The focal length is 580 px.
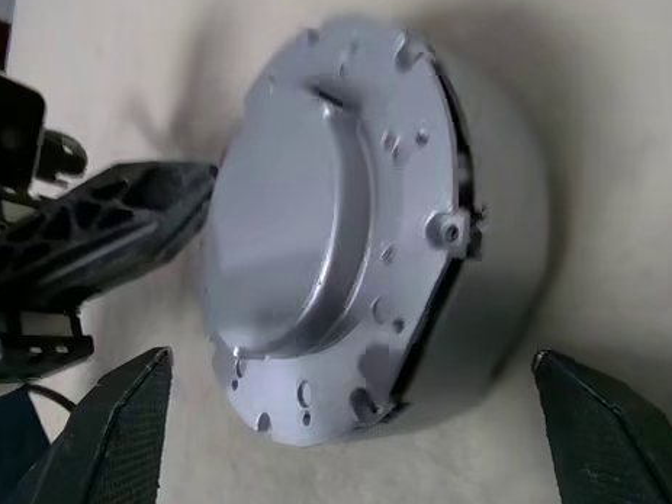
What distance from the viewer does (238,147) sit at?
0.128 meters

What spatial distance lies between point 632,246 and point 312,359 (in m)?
0.059

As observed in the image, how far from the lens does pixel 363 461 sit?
0.137 metres

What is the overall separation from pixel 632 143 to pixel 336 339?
60 millimetres

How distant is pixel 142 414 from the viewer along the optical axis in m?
0.082

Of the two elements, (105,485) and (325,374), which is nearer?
(105,485)

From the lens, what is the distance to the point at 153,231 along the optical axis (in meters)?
0.139

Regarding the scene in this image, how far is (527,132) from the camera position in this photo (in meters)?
0.108

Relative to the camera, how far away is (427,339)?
0.092 meters

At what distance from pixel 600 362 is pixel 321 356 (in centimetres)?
4.8

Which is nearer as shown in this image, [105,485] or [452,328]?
[105,485]

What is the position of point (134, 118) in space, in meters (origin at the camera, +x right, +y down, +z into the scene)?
(-0.100, -0.067, 0.280)

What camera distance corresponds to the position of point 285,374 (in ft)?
0.378

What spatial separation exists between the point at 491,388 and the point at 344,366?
3.3 cm

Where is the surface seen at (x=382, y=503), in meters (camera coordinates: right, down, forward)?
(0.011, 0.059, 0.131)

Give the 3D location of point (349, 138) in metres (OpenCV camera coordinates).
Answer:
(0.002, -0.020, 0.102)

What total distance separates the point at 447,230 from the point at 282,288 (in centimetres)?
3.3

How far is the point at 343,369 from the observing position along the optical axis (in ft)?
0.328

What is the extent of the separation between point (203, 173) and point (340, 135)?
0.051 meters

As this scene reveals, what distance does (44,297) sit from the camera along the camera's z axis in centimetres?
15.0
